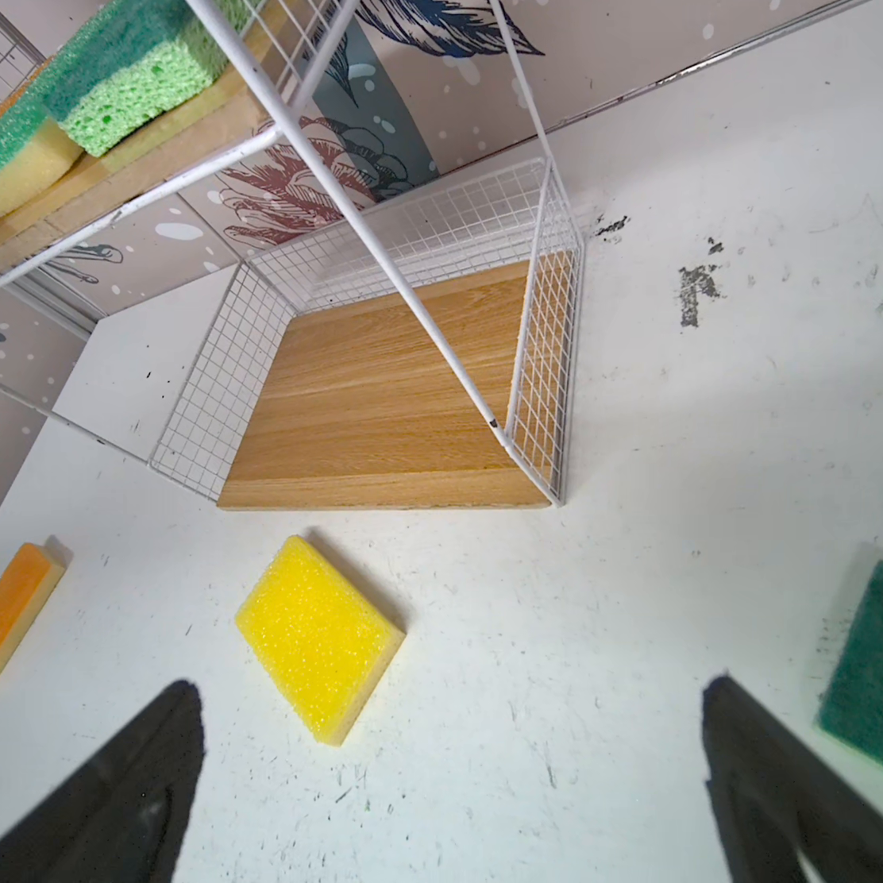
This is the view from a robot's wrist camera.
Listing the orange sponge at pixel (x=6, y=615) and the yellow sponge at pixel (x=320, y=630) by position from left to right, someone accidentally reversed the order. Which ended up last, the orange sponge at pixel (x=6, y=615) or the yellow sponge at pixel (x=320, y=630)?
the orange sponge
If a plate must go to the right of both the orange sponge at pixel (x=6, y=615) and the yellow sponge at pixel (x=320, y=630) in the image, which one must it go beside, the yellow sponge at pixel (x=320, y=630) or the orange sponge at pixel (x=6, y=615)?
the yellow sponge
